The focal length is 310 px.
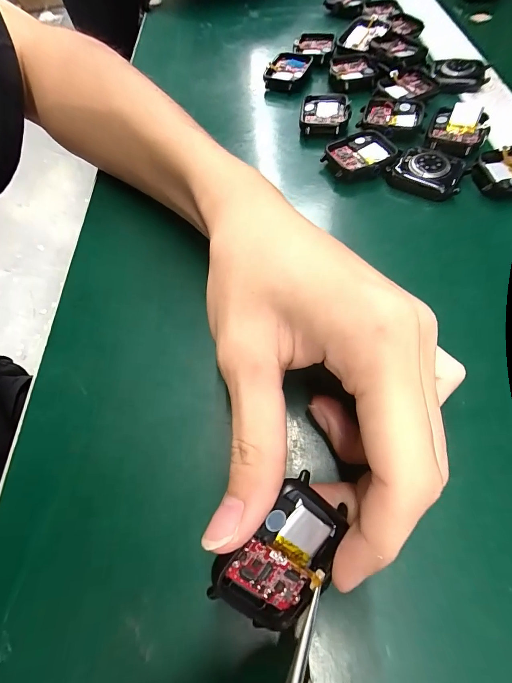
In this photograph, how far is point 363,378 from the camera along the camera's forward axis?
0.293 feet

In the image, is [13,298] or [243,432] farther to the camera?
[13,298]

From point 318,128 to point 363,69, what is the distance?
0.092 m

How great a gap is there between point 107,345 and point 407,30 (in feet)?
1.251

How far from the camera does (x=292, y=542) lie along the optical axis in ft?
0.352

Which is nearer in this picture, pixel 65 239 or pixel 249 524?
pixel 249 524

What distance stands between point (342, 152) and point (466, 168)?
0.270 ft

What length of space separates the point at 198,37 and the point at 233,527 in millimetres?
478

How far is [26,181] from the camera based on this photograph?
153.5cm

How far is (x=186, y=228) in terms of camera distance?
7.91 inches

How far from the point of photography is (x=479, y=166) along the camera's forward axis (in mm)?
204

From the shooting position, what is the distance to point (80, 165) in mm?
1583

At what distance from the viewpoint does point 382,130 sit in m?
0.226

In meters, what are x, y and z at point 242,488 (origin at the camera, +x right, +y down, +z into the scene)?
(-0.004, 0.047, 0.098)

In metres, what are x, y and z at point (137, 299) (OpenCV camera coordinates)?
(-0.074, -0.026, 0.192)

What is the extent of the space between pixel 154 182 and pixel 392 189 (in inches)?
6.19

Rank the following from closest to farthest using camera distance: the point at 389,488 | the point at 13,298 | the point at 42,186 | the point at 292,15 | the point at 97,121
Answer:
the point at 389,488 → the point at 97,121 → the point at 292,15 → the point at 13,298 → the point at 42,186

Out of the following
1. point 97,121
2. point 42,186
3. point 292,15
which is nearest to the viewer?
point 97,121

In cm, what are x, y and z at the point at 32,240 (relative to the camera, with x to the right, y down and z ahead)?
(-95.4, -42.7, 131.6)

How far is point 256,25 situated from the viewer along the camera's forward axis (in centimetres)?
35.6

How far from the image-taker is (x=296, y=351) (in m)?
0.109

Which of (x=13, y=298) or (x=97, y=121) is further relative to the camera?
(x=13, y=298)

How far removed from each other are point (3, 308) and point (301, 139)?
1295 millimetres
